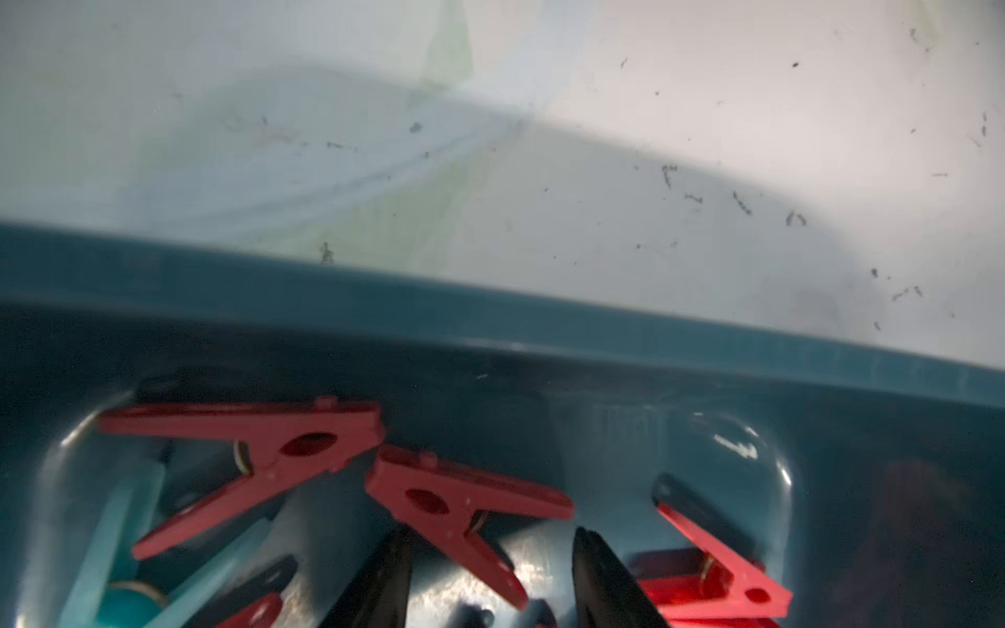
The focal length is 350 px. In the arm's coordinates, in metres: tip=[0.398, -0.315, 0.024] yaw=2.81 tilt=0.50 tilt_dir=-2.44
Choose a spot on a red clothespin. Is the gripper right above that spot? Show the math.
Red clothespin: pixel (434, 493)
Where the gripper would land: (490, 527)
Offset right in the image ≈ -0.017 m
Offset up in the image ≈ 0.014 m
Image right, in the arm's axes = (cos(yaw), sin(yaw)) = (cos(2.81), sin(2.81)) = (-0.946, 0.326)
Image up, in the arm's axes = (-sin(yaw), cos(yaw)) = (-0.326, -0.946)
Move = offset right · image right + offset up · image up = -0.017 · (-0.946, 0.326) + 0.014 · (-0.326, -0.946) = (0.012, -0.019) m
Goal = tip + move = (0.398, -0.315) + (0.012, -0.019) = (0.410, -0.334) m
Distance to move = √(0.012² + (-0.019)²) = 0.022 m
Lined up (within 0.02 m)? 0.022 ≥ 0.02, so no
